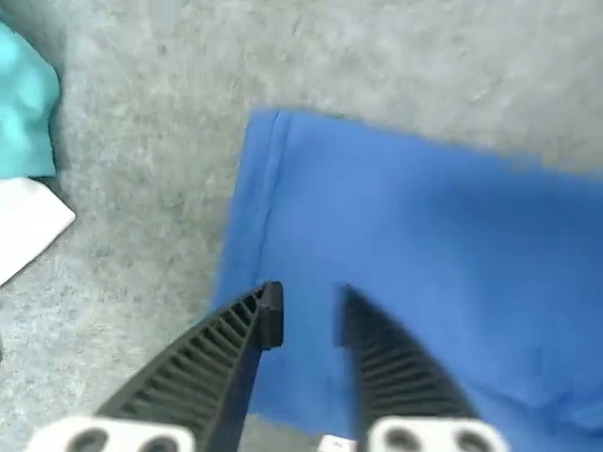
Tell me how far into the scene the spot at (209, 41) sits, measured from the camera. approximately 21.2 cm
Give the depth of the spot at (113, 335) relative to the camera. approximately 22.2 cm
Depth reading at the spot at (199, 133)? approximately 21.2 cm
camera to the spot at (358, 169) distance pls approximately 19.8 cm
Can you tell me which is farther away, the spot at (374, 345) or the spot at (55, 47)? the spot at (55, 47)
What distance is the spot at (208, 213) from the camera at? approximately 21.1 cm
